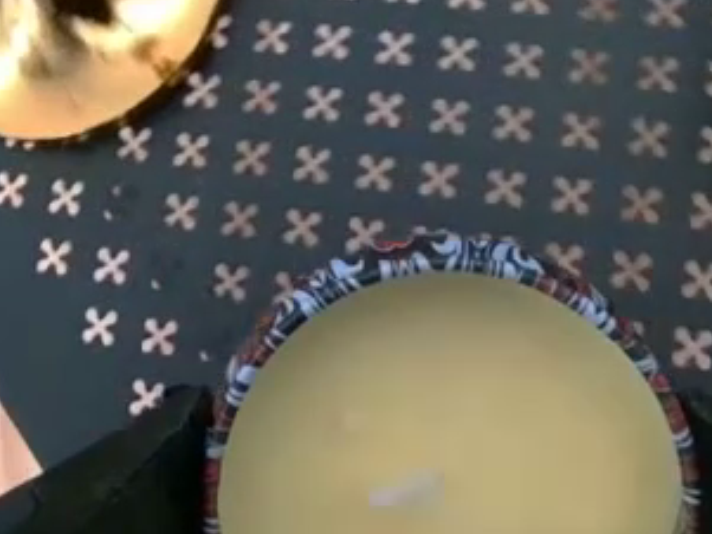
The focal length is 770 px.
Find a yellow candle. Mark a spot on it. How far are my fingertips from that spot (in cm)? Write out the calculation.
Where the fingertips would meet: pixel (446, 430), depth ~ 11.0 cm
Yellow candle: pixel (450, 490), depth ~ 9.3 cm
Forward = object depth - fingertip depth = 9.3 - 11.0 = -1.7 cm
Right of the fingertips ~ -0.1 cm
Down from the fingertips ~ 0.4 cm
Total distance = sqrt(forward**2 + right**2 + down**2) = sqrt((-1.7)**2 + (-0.1)**2 + 0.4**2) = 1.7 cm
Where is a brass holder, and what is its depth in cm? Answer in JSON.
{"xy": [41, 76], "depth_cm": 13.5}
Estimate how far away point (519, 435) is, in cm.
9.2
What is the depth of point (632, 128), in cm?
12.9
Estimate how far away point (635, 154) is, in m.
0.128
